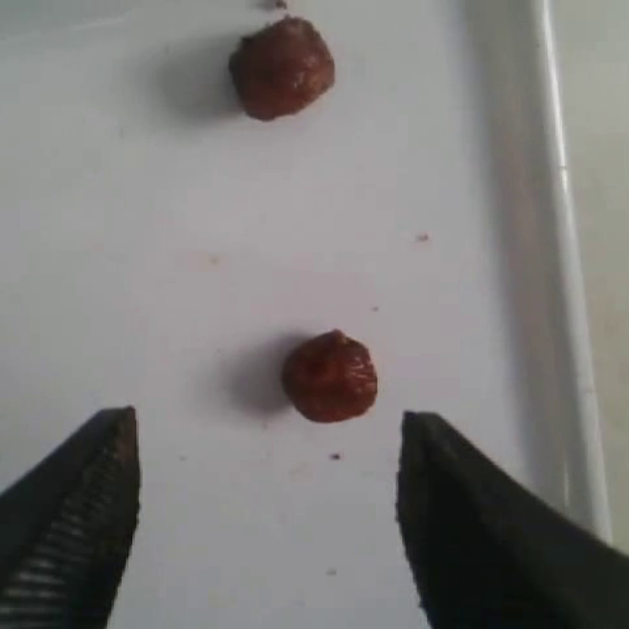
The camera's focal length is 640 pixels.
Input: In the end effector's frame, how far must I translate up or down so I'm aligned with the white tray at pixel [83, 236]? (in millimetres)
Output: up: 25 millimetres
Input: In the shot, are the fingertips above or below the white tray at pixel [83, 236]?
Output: below
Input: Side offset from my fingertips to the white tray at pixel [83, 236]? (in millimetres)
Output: left: 50 millimetres
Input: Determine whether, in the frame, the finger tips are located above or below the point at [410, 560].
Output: above
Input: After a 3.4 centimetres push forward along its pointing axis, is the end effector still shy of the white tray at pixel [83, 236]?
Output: yes
